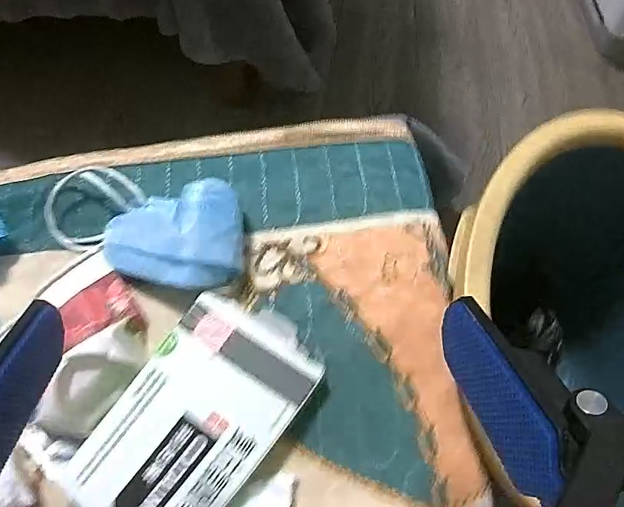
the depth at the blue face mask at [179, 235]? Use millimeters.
227 mm
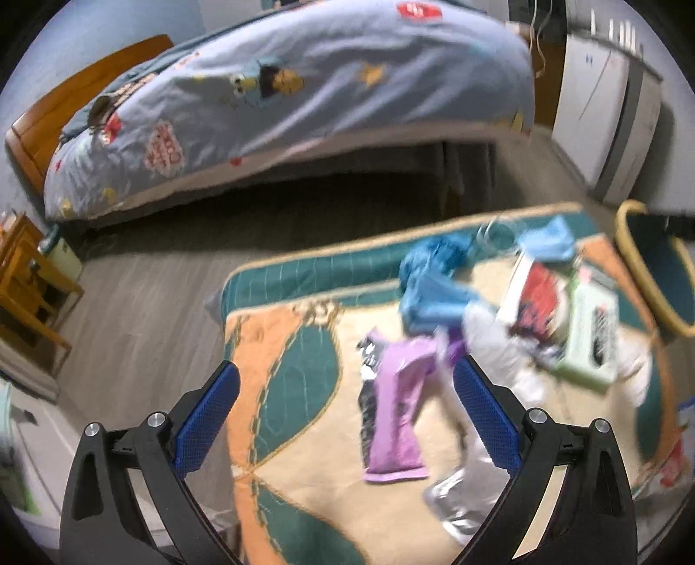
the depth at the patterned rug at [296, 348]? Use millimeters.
244 mm
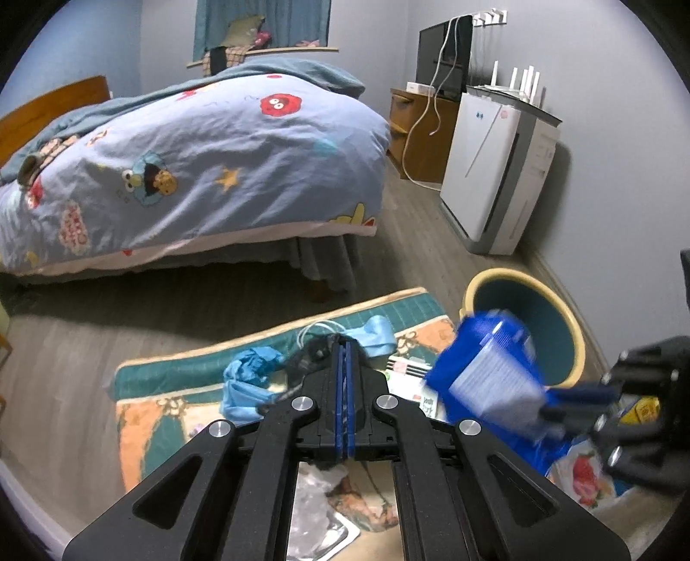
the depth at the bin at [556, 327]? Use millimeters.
398 mm
